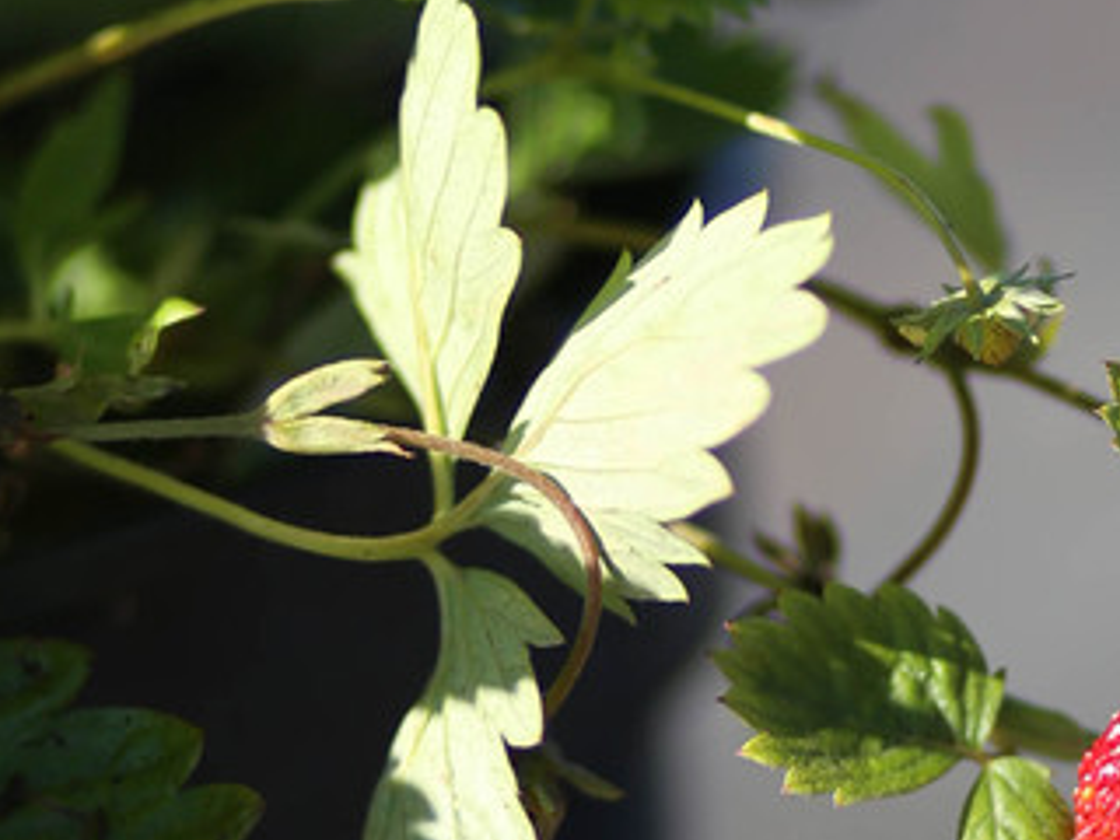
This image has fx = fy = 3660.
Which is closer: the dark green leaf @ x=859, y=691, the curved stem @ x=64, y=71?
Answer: The nearer one is the dark green leaf.
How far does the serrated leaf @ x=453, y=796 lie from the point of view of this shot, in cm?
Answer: I'd say 20.8 centimeters.
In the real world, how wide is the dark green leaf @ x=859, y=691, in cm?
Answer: Maybe 1.2 centimeters.
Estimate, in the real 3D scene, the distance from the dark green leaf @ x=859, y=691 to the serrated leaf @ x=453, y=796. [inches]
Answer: Best guess: 1.0 inches.
